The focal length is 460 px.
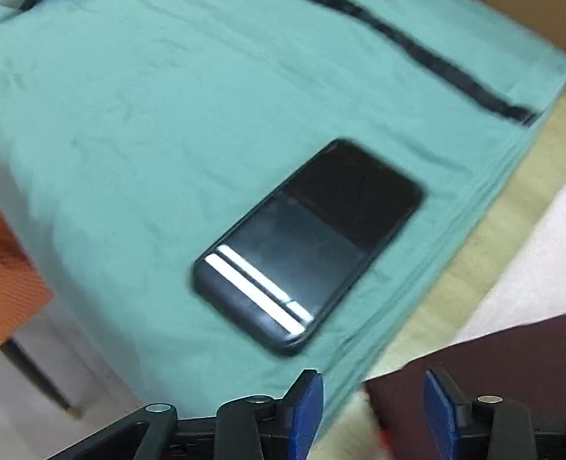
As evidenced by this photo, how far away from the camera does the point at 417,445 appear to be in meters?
0.19

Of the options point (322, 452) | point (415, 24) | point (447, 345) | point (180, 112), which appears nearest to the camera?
point (322, 452)

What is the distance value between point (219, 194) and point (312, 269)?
74mm

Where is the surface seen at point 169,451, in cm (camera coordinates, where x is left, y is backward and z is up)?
(2.5, -8.5, -4.4)

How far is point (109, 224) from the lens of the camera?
0.832 feet

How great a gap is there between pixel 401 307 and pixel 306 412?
14.3 cm

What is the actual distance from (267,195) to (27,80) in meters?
0.24

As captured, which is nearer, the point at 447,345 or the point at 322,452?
the point at 322,452

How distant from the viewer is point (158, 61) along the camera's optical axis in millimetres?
341

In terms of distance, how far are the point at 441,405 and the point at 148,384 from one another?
0.16 m

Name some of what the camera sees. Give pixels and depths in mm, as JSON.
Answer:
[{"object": "thin dark leg", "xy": [41, 376], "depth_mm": 688}, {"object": "wooden table", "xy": [510, 217], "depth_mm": 289}, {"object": "green sheet", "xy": [163, 102], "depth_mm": 314}]

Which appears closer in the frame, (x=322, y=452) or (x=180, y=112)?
(x=322, y=452)

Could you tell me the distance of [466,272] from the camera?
0.26 meters

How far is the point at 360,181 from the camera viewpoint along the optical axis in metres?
0.28

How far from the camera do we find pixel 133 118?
303 mm

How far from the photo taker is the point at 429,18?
422 millimetres

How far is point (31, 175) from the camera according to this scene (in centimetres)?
27.0

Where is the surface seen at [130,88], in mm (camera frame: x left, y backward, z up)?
(118, -321, 106)
